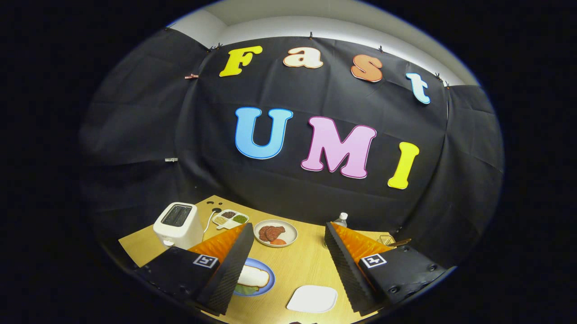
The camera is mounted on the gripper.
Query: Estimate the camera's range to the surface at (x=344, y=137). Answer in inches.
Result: 27.7 in
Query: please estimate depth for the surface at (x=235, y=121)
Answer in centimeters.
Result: 79.4 cm
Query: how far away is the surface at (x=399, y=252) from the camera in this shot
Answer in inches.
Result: 2.4 in
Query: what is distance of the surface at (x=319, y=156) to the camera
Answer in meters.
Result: 0.744 m
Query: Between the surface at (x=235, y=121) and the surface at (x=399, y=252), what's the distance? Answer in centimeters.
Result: 92.3 cm
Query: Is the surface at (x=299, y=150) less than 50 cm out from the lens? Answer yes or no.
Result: no
